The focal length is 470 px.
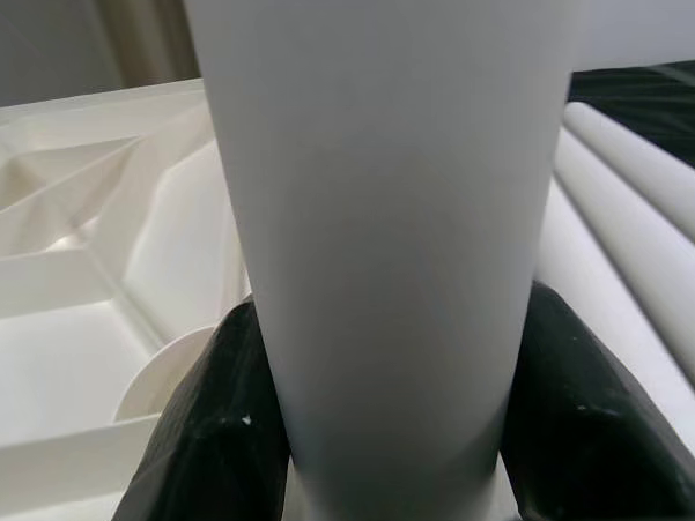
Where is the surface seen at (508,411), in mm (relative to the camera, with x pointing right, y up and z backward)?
(22, -21, -65)

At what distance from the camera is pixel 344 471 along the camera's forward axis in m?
0.065

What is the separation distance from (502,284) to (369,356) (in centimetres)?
1.7

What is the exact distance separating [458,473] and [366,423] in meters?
0.017

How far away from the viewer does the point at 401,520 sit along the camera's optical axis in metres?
0.069

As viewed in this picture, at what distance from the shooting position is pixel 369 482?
0.213ft

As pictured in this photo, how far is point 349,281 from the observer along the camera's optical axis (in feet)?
0.170

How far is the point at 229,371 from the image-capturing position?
6.3 cm

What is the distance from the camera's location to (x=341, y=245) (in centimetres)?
5.1

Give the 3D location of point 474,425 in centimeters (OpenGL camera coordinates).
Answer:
(1.7, -2.2, -6.1)

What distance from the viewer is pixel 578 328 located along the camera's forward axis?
0.065 metres

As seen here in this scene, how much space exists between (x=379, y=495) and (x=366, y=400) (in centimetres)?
1.9

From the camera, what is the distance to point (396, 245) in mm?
50

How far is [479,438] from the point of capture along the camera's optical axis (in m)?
0.063

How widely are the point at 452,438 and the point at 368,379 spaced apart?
0.050 feet

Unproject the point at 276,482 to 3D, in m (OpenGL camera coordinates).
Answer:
(-0.010, -0.031, -0.064)

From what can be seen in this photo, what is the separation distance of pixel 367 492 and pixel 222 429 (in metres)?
0.024
